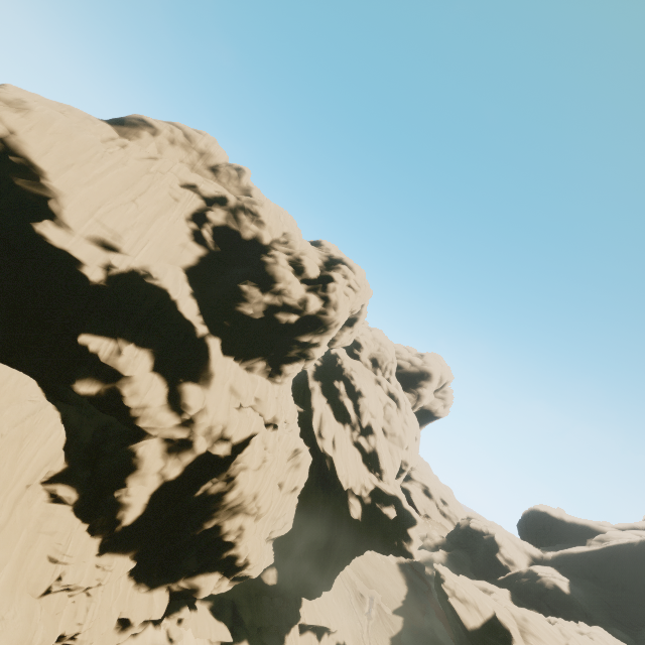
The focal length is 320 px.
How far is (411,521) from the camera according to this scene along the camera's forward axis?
4253 cm

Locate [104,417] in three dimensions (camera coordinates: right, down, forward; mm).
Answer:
(-17675, 7715, 26125)

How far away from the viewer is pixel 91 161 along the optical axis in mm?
25922

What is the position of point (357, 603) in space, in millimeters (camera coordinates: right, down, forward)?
(6192, 49989, 57438)

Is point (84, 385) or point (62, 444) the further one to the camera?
point (84, 385)

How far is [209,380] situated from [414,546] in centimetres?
3619

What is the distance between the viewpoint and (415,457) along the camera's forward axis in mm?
57219

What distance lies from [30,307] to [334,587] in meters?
63.2

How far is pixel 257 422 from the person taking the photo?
28.2 metres

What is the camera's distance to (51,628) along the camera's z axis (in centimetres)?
1705

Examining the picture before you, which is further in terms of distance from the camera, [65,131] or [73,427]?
[65,131]

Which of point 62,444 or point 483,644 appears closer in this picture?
point 62,444

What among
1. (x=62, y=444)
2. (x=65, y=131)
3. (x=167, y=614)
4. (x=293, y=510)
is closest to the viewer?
(x=62, y=444)

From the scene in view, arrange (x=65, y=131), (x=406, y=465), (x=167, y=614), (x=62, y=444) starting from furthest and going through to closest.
(x=406, y=465) → (x=167, y=614) → (x=65, y=131) → (x=62, y=444)

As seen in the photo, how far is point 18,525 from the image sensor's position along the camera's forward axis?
59.9ft

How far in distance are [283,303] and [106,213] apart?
16115 mm

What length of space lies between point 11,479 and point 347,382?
140 feet

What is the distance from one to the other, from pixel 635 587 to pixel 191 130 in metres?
100

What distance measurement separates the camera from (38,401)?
65.5 ft

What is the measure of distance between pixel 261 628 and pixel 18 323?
39181 mm

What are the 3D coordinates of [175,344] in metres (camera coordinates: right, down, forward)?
(-12.45, 1.84, 27.39)

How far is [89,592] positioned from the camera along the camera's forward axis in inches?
795

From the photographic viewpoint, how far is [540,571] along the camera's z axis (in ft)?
200
